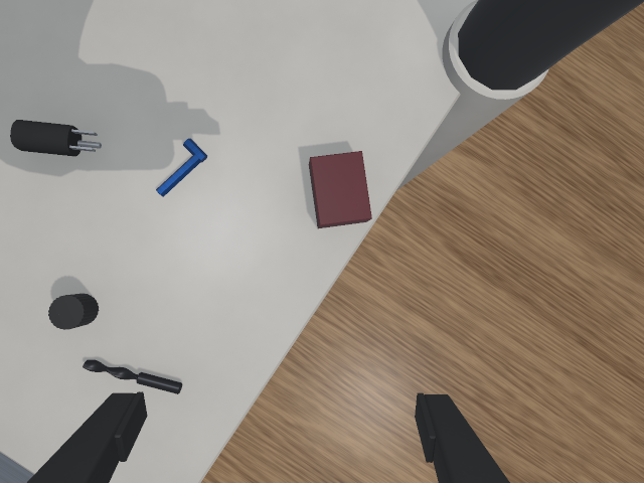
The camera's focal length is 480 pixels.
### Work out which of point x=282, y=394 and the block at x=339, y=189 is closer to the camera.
The block at x=339, y=189.

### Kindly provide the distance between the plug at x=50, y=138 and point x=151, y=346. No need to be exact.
7 in.

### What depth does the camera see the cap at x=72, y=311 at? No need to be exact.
14 in.

